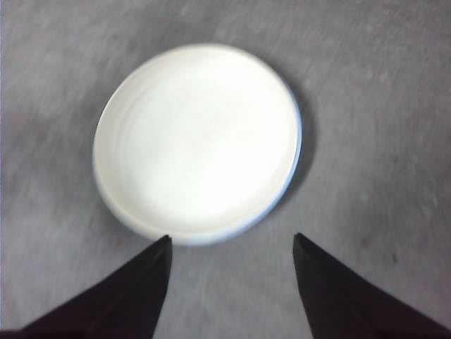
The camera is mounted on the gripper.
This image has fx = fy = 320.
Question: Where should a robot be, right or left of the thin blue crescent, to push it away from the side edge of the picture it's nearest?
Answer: right

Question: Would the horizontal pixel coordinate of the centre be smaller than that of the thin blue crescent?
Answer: yes

